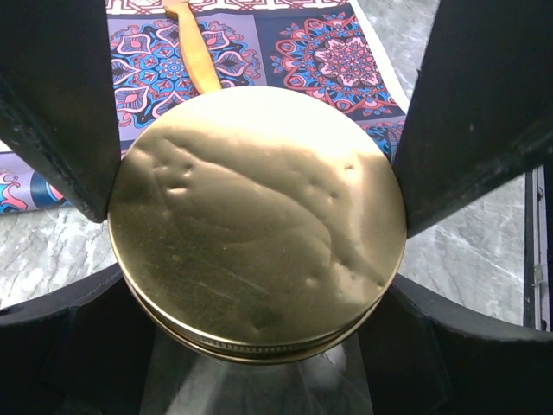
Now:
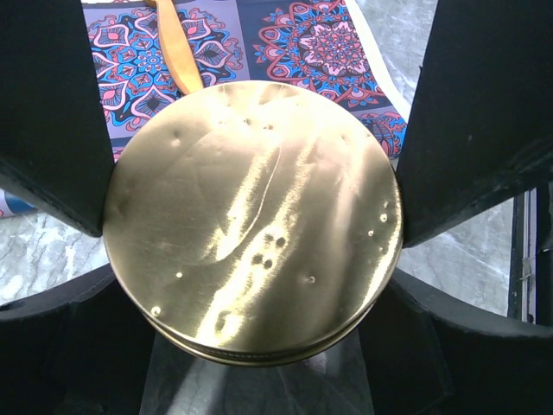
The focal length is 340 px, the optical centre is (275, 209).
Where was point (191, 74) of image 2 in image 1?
[211, 81]
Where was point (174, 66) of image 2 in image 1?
[194, 72]
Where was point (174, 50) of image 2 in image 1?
[194, 58]
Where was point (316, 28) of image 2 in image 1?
[330, 42]
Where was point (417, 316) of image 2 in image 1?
on the gripper
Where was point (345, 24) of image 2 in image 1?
[358, 40]
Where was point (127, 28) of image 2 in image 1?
[149, 37]
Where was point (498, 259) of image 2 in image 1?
[512, 264]
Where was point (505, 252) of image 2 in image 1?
[518, 257]
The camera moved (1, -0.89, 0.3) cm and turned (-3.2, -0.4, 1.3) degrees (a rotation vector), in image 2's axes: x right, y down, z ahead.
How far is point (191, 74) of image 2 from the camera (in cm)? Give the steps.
In image 1: (211, 81)
Lens distortion: small
With the camera's turn undone = (211, 81) rotated by (3.2, 0.4, -1.3) degrees = (209, 61)
Disparity in x = 209 - 191 = 18 px
Pixels from centre = 209 - 275 = -66 px
Depth = (focal length * move right - pixels from centre * move ahead) / disparity = (340 * 1 - (-66) * 0.3) / 18 = (340 - (-19.8)) / 18 = 359.8 / 18 = 20.0 cm
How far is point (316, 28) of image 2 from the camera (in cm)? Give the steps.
In image 1: (330, 42)
Lens distortion: small
With the camera's turn undone = (330, 42) rotated by (3.2, 0.4, -1.3) degrees = (330, 16)
Disparity in x = 330 - 316 = 14 px
Pixels from centre = 330 - 275 = 55 px
Depth = (focal length * move right - pixels from centre * move ahead) / disparity = (340 * 1 - 55 * 0.3) / 14 = (340 - 16.5) / 14 = 323.5 / 14 = 23.1 cm
